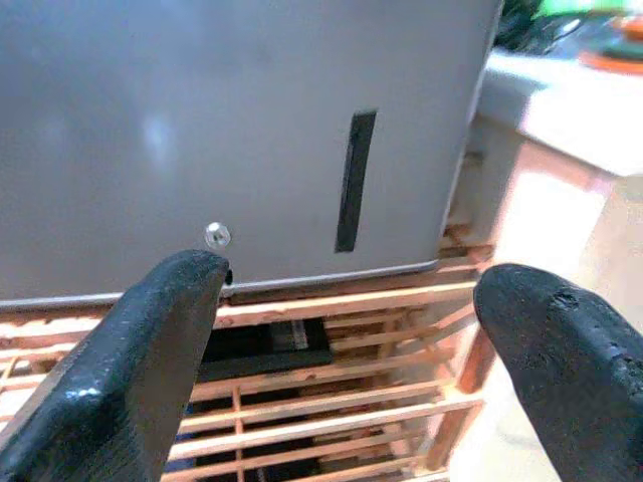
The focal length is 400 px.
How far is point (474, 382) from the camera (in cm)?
49.4
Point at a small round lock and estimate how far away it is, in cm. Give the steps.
Position in the image: (217, 235)
Opposite edges: (205, 235), (230, 235)
Apparent span = 230 - 205 = 25 px
True span ≈ 1.9 cm
Depth = focal length × true span / apparent span = 400 × 1.9 / 25 = 30.4 cm
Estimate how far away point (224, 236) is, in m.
0.319
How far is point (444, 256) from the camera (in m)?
0.410
